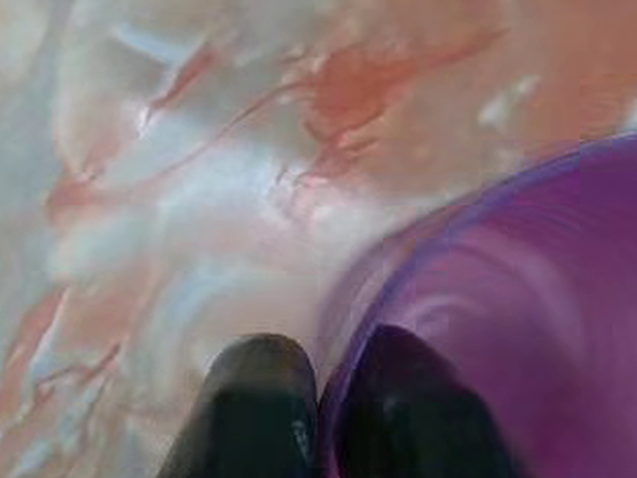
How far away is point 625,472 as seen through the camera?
14.5 cm

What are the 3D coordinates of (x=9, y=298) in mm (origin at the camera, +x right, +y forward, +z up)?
(-84, 219, -16)

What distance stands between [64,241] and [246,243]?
5.4 centimetres

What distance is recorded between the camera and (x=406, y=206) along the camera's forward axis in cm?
19.8

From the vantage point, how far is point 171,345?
0.199m

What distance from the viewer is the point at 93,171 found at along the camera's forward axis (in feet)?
0.753

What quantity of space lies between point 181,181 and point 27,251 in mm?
48

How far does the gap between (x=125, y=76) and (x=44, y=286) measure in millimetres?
66

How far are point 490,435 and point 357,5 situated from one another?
0.575 ft

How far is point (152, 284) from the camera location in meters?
0.208

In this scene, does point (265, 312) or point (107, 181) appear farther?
point (107, 181)

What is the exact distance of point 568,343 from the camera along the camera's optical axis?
0.155m

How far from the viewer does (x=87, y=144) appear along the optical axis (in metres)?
0.234

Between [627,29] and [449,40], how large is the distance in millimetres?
41

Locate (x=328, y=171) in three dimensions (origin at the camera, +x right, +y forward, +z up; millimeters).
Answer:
(2, 208, 17)

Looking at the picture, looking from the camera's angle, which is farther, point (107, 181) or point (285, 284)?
point (107, 181)

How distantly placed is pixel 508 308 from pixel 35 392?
0.120m

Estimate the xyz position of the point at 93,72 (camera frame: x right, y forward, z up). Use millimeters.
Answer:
(-67, 245, 49)

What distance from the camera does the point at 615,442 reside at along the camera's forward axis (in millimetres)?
148

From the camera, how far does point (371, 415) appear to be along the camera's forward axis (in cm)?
7.6

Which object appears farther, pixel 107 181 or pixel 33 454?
pixel 107 181
